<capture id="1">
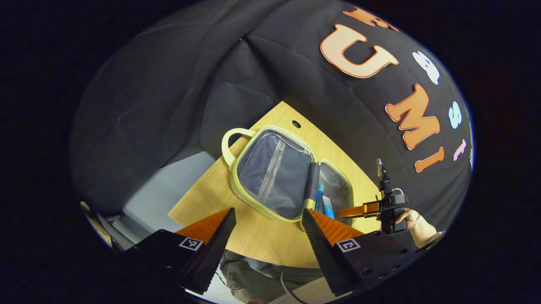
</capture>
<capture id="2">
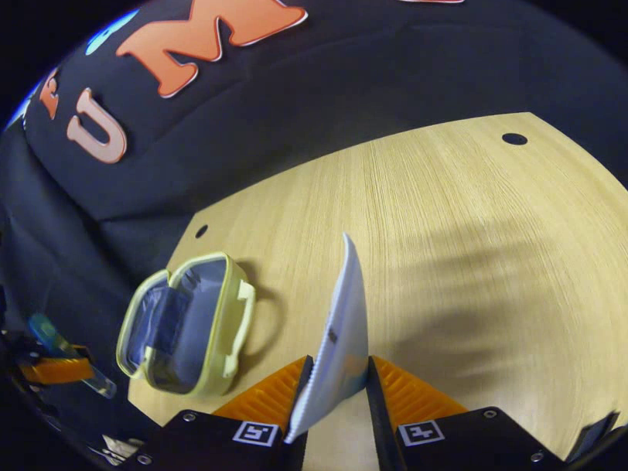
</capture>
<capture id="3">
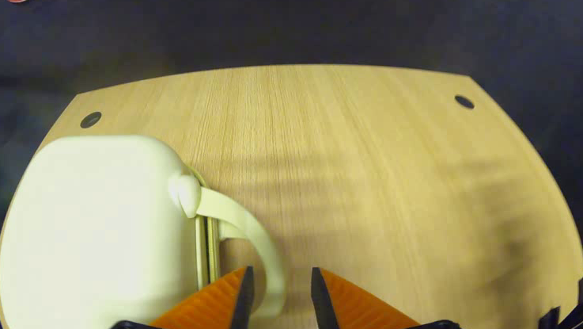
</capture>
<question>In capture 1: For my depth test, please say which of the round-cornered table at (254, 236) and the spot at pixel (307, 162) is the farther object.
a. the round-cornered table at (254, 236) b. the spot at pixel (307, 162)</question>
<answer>b</answer>
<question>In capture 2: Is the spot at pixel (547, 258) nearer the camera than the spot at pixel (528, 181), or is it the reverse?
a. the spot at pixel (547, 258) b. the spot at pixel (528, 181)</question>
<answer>a</answer>
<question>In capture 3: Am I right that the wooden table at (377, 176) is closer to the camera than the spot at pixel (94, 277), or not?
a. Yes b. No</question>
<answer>b</answer>
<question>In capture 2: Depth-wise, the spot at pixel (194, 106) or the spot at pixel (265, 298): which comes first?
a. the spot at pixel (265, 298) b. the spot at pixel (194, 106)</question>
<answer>a</answer>
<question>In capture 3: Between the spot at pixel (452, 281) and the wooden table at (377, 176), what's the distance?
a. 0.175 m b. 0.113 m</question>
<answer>a</answer>
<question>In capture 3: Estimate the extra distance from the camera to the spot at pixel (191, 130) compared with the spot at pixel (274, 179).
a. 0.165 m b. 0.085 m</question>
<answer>b</answer>
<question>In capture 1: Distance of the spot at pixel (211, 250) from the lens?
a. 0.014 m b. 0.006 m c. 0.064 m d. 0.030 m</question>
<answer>c</answer>
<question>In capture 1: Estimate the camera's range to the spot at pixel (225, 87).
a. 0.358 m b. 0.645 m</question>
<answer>b</answer>
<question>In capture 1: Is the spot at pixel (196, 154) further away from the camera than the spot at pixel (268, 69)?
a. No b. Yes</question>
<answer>b</answer>
